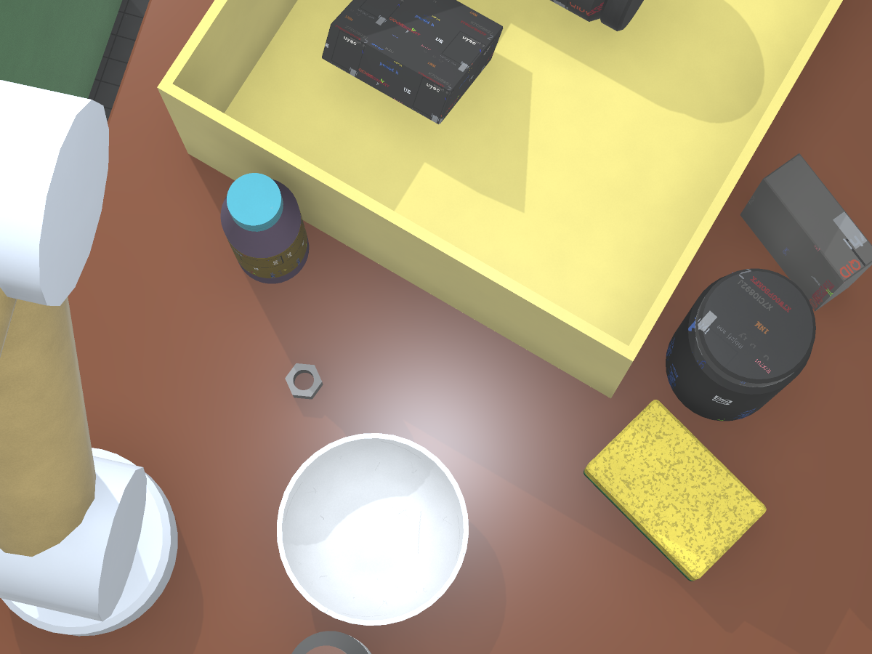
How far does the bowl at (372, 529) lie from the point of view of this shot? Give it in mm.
1014 mm

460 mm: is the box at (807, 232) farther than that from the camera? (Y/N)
Y

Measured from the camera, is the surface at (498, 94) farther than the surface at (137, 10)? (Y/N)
N

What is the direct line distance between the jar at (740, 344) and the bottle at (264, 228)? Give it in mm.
267 mm

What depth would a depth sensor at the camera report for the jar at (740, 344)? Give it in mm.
917 mm

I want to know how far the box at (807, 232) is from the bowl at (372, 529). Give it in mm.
304 mm

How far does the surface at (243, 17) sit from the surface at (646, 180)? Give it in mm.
263 mm

